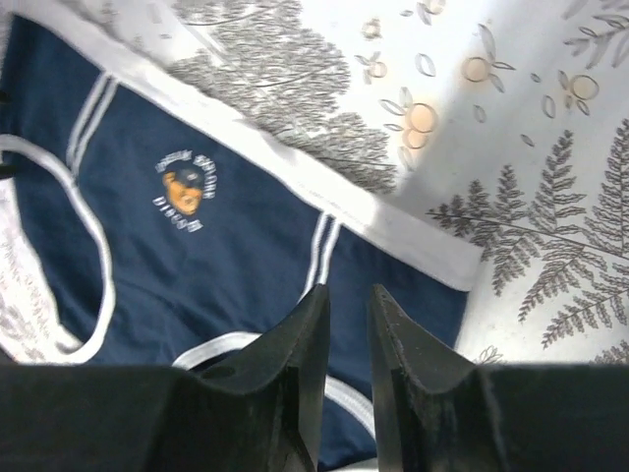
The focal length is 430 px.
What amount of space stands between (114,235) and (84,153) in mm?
47

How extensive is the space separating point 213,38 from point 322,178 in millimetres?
79

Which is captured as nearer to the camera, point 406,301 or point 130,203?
point 406,301

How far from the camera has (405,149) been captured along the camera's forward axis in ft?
0.519

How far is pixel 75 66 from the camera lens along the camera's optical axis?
9.16 inches

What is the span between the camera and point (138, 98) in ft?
0.708

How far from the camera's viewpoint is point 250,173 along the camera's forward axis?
0.626 ft

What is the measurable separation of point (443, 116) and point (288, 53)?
0.224ft

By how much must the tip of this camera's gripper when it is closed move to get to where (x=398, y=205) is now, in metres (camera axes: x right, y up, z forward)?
(0.021, 0.032, 0.016)

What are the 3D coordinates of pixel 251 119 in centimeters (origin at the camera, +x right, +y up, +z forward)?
(-2.7, 5.1, 18.9)

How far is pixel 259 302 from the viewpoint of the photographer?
206 mm

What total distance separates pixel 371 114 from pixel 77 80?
168mm

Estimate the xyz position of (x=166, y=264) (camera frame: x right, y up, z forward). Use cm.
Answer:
(-7.7, -1.5, 23.0)

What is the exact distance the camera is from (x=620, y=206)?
128 mm

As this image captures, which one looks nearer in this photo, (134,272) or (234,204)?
(234,204)

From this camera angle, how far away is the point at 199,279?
0.726 ft

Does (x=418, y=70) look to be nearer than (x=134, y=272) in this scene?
Yes

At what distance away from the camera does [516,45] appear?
0.433 feet

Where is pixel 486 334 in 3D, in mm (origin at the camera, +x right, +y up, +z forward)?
(67, -38, 160)

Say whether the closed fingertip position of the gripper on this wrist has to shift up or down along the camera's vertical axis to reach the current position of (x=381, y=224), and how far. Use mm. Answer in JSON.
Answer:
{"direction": "up", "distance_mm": 24}

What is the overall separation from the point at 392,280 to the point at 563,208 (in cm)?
6.9

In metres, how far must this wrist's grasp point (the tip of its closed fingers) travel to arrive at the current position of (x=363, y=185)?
0.046

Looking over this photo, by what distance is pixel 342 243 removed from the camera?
0.178 meters

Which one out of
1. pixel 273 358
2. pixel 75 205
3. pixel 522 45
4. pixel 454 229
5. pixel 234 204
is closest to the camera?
pixel 273 358

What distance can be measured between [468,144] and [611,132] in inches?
1.73

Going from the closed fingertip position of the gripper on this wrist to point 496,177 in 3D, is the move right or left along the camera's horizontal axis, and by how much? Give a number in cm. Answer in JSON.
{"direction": "right", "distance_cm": 5.2}

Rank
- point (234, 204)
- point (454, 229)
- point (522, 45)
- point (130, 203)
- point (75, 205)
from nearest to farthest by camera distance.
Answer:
1. point (522, 45)
2. point (454, 229)
3. point (234, 204)
4. point (130, 203)
5. point (75, 205)
